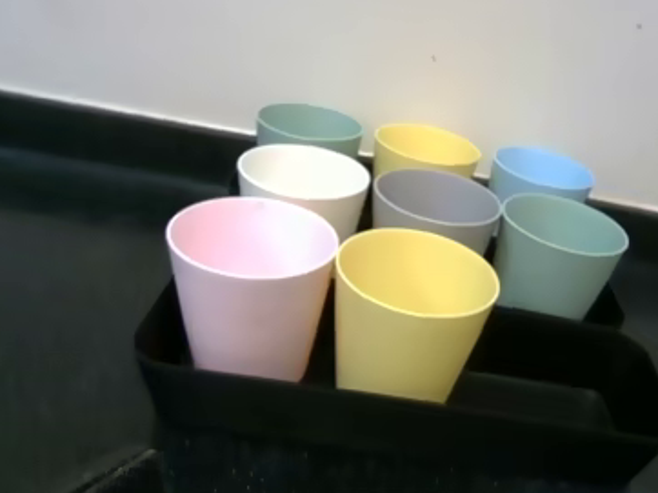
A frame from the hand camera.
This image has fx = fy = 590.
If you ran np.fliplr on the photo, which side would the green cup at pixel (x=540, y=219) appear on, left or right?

Left.

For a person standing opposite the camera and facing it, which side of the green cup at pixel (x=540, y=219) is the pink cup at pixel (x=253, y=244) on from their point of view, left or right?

Right.

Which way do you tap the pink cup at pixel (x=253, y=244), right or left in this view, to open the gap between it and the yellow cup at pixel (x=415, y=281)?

Left.

